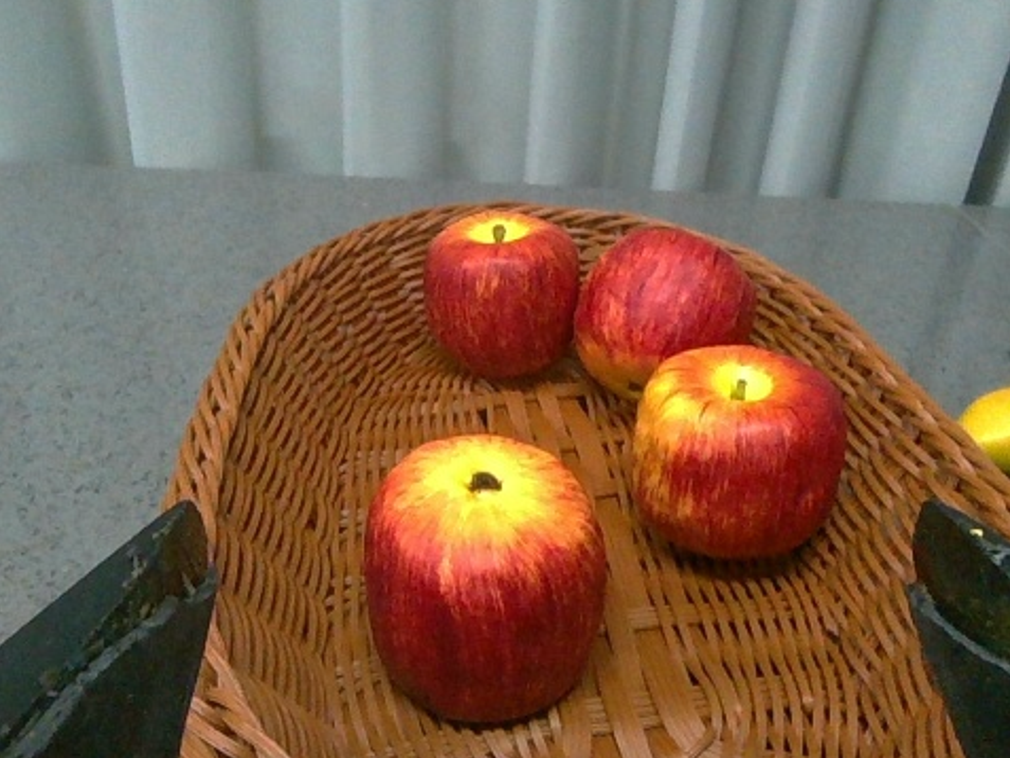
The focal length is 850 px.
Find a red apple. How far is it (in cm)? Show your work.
Pixel: (485, 555)
Edges: (484, 437), (484, 720)
Span in pixels = 720 − 437 = 283 px
Real span ≈ 7.6 cm
Depth = focal length × real span ÷ span in pixels = 850 × 7.6 ÷ 283 = 22.8 cm
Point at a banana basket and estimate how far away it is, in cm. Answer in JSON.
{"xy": [754, 695], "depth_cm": 24.4}
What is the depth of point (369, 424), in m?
0.355
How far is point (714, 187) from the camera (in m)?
0.683
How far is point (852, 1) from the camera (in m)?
0.591
